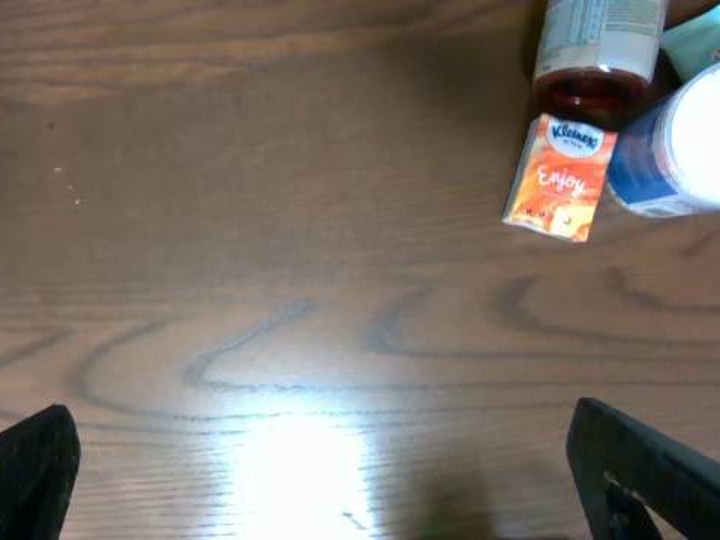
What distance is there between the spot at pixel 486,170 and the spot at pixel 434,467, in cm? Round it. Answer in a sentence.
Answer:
Measured in 3D, the distance from the spot at pixel 486,170 to the spot at pixel 434,467 is 22 cm.
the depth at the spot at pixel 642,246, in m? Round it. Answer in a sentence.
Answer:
The depth of the spot at pixel 642,246 is 0.36 m.
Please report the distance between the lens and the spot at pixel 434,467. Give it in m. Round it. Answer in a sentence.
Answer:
The distance between the lens and the spot at pixel 434,467 is 0.36 m.
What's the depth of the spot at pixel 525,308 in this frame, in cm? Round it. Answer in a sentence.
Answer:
The spot at pixel 525,308 lies at roughly 36 cm from the camera.
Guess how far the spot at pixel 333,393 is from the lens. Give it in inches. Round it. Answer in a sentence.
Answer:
The camera is separated from the spot at pixel 333,393 by 14 in.
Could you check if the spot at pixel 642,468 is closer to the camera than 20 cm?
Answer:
yes
